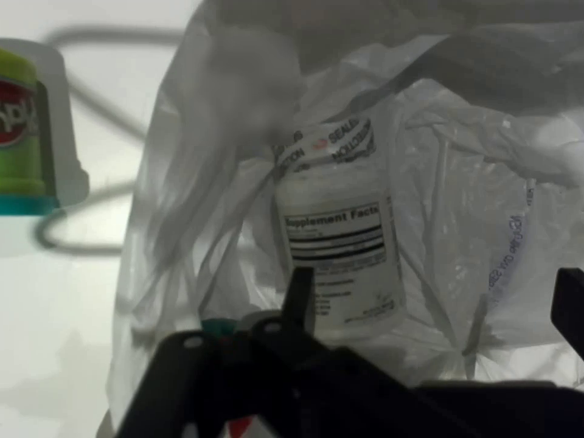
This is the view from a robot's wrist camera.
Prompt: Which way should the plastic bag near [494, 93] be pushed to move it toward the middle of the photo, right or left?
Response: Left

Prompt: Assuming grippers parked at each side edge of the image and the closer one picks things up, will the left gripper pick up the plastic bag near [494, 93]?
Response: No

